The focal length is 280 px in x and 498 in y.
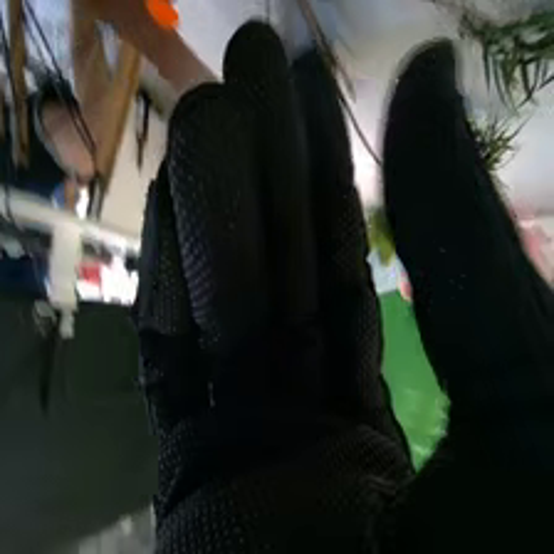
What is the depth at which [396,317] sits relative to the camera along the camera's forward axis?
1255mm

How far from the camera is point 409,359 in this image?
3.965ft
